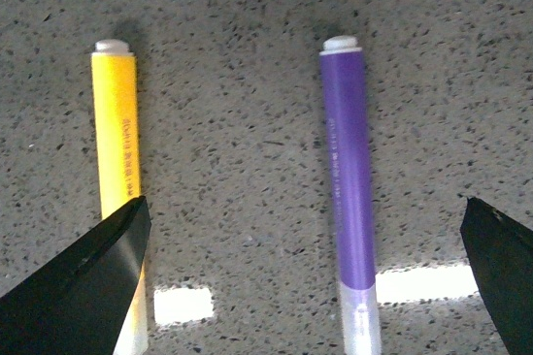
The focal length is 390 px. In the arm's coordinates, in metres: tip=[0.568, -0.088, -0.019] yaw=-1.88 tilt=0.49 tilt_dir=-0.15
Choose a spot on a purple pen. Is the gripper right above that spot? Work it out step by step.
Purple pen: at (348, 183)
Where the gripper would land: (297, 179)
Gap right in the image ≈ 0.019 m
Gap up in the image ≈ 0.001 m
Image right, in the arm's axes = (cos(yaw), sin(yaw)) = (cos(-1.88), sin(-1.88)) = (-0.304, -0.953)
Image up, in the arm's axes = (-sin(yaw), cos(yaw)) = (0.953, -0.304)
Move = gap right · image right + gap up · image up = 0.019 · (-0.304, -0.953) + 0.001 · (0.953, -0.304) = (-0.005, -0.018) m
Goal = tip + move = (0.568, -0.088) + (-0.005, -0.018) = (0.563, -0.106) m
Length of the move = √((-0.005)² + (-0.018)²) = 0.019 m
Lined up (within 0.02 m)? 0.019 < 0.02, so yes
